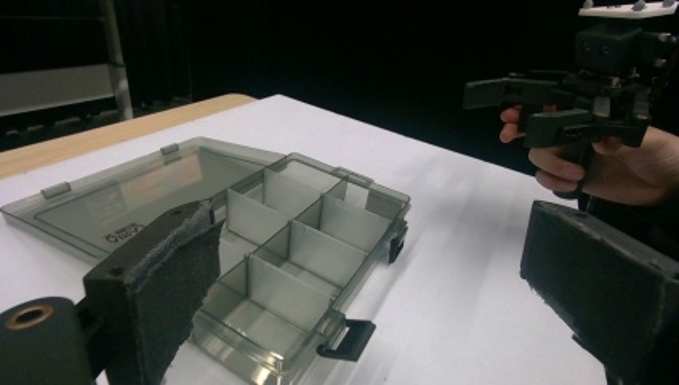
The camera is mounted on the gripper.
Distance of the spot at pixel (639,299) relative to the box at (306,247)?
21.9 cm
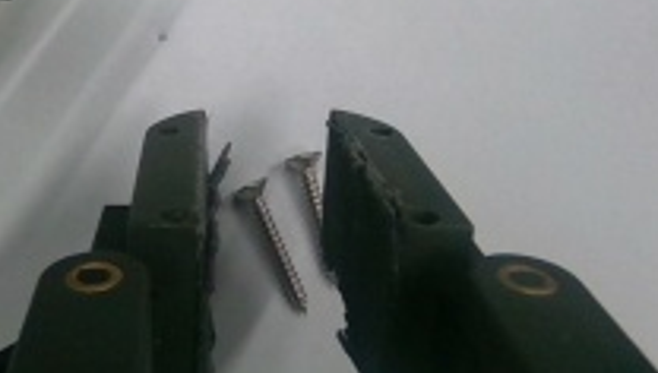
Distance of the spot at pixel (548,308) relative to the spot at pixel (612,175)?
9.6 cm
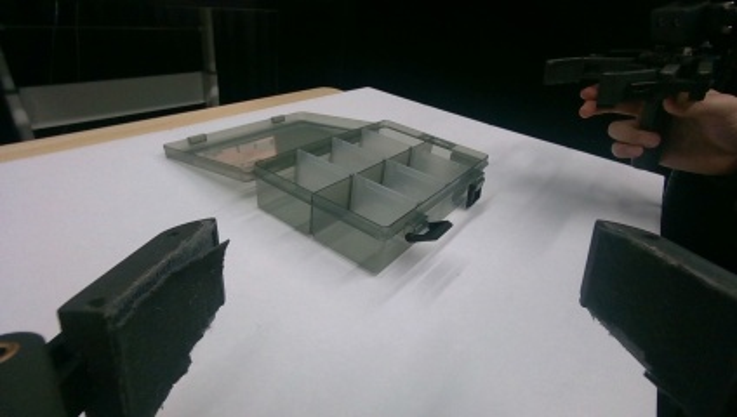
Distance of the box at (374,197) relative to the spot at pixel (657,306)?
23.8 cm
